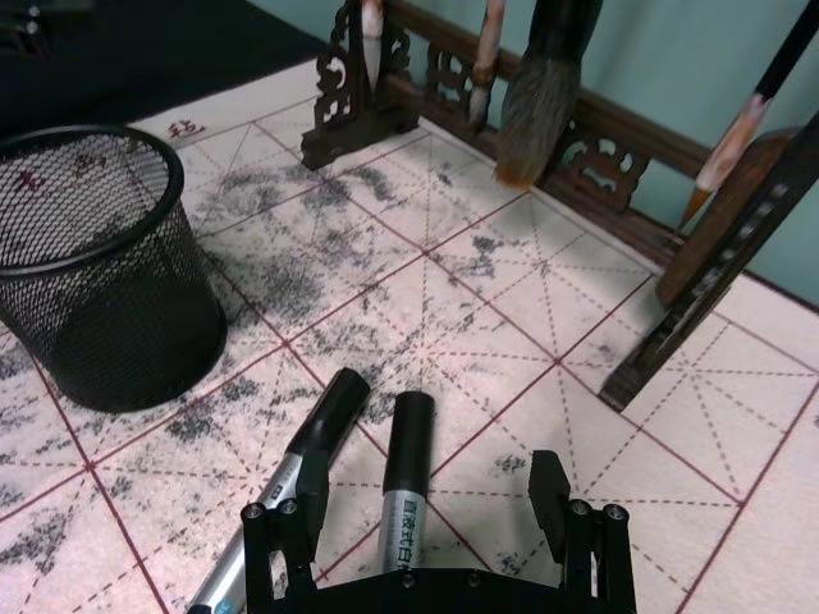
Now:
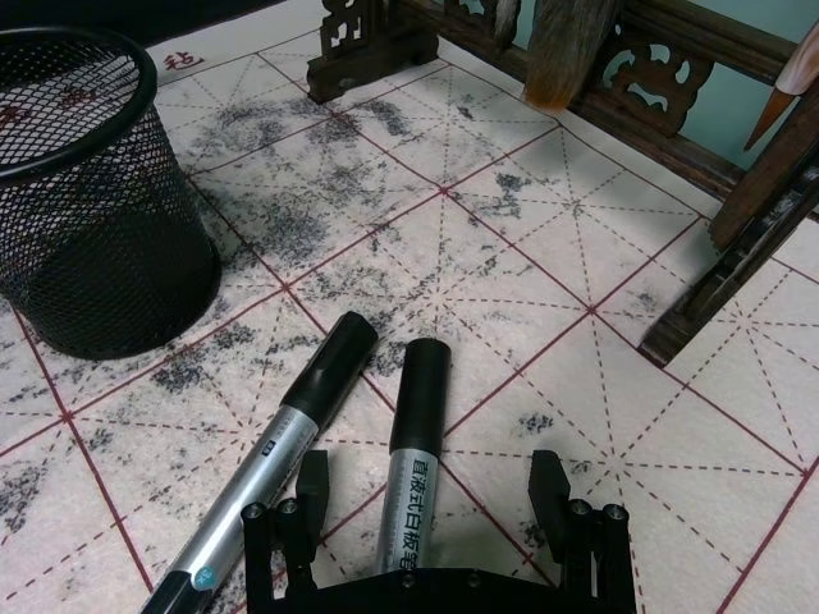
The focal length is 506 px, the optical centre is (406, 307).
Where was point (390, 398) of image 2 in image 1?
[382, 444]
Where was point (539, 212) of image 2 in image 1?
[511, 272]
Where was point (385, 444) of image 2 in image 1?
[379, 486]
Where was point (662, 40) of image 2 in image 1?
[608, 137]
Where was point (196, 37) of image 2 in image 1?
[197, 107]
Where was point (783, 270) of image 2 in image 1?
[723, 323]
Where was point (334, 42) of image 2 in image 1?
[326, 118]
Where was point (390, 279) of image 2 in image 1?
[380, 335]
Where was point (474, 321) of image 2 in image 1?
[454, 373]
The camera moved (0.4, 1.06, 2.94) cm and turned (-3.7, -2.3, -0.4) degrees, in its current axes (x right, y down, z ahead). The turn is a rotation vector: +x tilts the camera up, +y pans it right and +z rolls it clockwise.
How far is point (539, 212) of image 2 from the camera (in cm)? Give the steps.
In image 1: (511, 272)
Lens distortion: small
With the camera's turn undone = (511, 272) rotated by (3.7, 2.3, 0.4) degrees = (534, 239)
Parallax in y = 239 - 212 = 27 px
Pixels from centre = 239 - 307 = -68 px
Depth = (focal length · move down - pixels from centre · move ahead) / parallax = (506 · 1.06 - (-68) · 2.94) / 27 = (536.36 - (-199.92)) / 27 = 736.28 / 27 = 27.3 cm
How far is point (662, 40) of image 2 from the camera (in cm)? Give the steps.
In image 1: (608, 137)
Lens distortion: small
With the camera's turn undone = (608, 137) rotated by (3.7, 2.3, 0.4) degrees = (639, 98)
Parallax in y = 98 - 40 = 58 px
Pixels from centre = 98 - 307 = -209 px
Depth = (focal length · move down - pixels from centre · move ahead) / parallax = (506 · 1.06 - (-209) · 2.94) / 58 = (536.36 - (-614.46)) / 58 = 1150.82 / 58 = 19.8 cm
